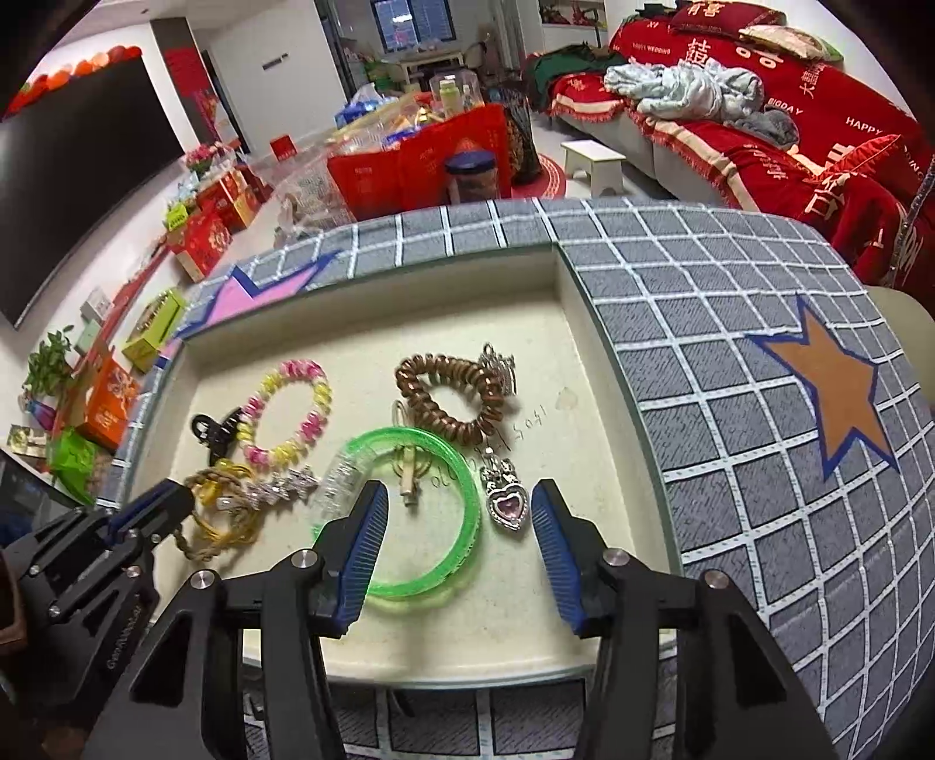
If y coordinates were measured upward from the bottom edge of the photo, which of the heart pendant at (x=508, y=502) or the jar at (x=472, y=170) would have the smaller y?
The heart pendant

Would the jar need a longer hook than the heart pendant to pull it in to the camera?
Yes

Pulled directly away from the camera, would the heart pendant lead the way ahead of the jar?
No

